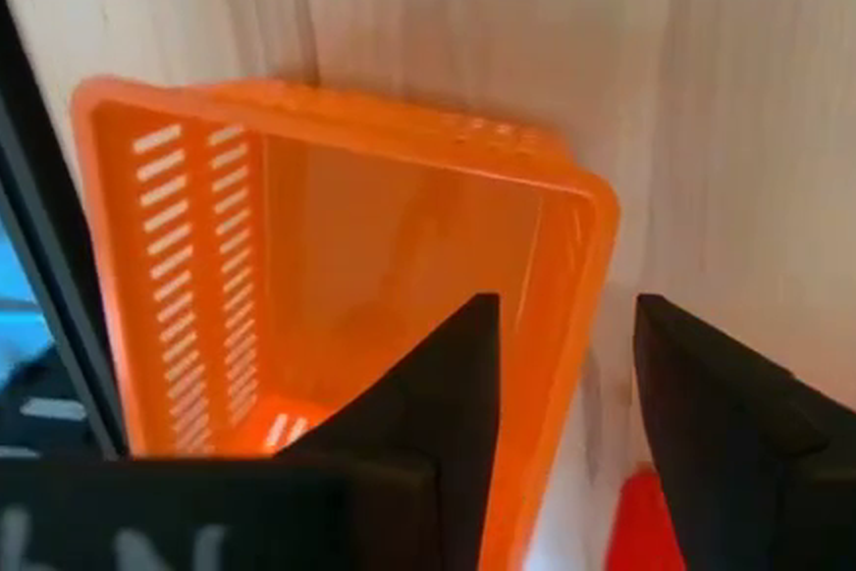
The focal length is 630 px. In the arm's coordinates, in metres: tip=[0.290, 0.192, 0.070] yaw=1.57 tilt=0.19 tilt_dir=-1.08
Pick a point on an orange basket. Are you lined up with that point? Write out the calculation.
Orange basket: at (330, 258)
Where the gripper would land: (586, 157)
Offset right in the picture ≈ -0.082 m
Offset up in the picture ≈ -0.040 m
Picture right, in the arm's axes = (cos(yaw), sin(yaw)) = (cos(1.57), sin(1.57)) = (0.001, 1.000)
Picture up, in the arm's axes = (-sin(yaw), cos(yaw)) = (-1.000, 0.001)
Move = offset right × picture right + offset up × picture up = -0.082 × (0.001, 1.000) + (-0.040) × (-1.000, 0.001) = (0.040, -0.082) m
Goal = tip + move = (0.290, 0.192) + (0.040, -0.082) = (0.330, 0.110) m
Distance to move = √(0.040² + (-0.082)²) = 0.091 m
Lined up (within 0.02 m)? 0.091 ≥ 0.02, so no
